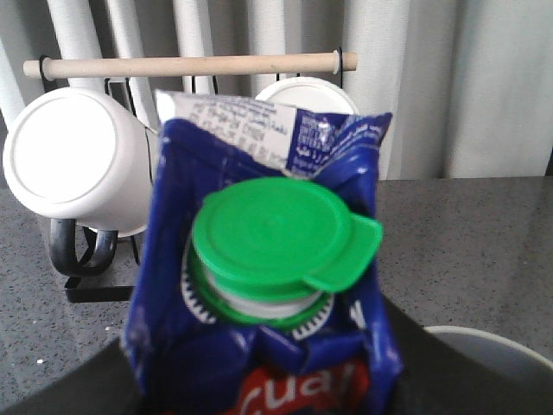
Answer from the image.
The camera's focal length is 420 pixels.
the spot at (288, 41) depth = 0.413 meters
closer one (the spot at (459, 135), the spot at (472, 305)) = the spot at (472, 305)
sensor-to-spot at (174, 135) distance = 0.082 meters
distance from camera to the spot at (301, 235) = 0.076 meters
closer to viewer the spot at (433, 281) vs the spot at (498, 24) = the spot at (433, 281)
line length the spot at (301, 235) to the spot at (498, 24) = 0.478 meters
